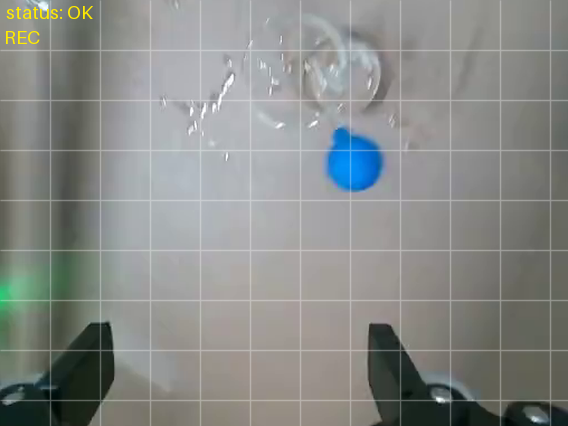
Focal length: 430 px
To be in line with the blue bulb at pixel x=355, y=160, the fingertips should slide 0.058 meters to the right.
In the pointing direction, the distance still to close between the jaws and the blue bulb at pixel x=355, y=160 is 0.100 meters.
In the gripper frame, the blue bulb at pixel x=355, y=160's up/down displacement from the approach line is 0.052 meters up.
